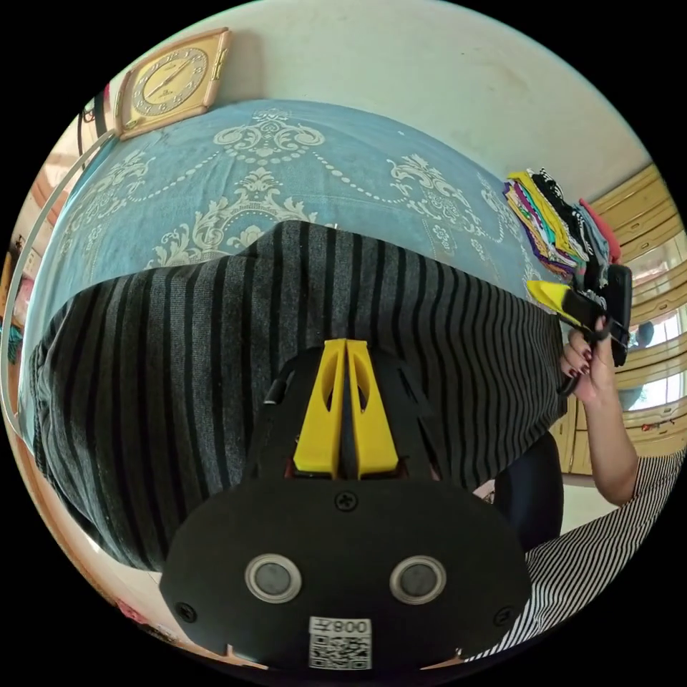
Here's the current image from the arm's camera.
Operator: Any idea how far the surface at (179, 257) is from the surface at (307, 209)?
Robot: ~27.1 cm
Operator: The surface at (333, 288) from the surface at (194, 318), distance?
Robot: ~20.0 cm
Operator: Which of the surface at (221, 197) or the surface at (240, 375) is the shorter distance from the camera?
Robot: the surface at (240, 375)
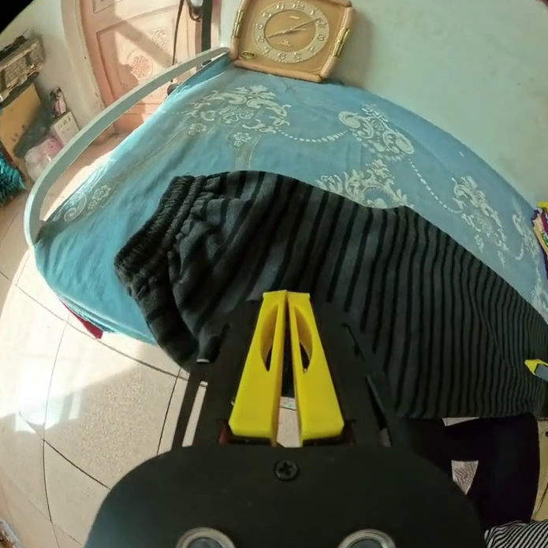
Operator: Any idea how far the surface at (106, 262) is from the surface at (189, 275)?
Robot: ~26.6 cm
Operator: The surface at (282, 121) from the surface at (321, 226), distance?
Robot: ~54.6 cm
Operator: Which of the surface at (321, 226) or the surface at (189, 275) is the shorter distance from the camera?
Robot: the surface at (189, 275)
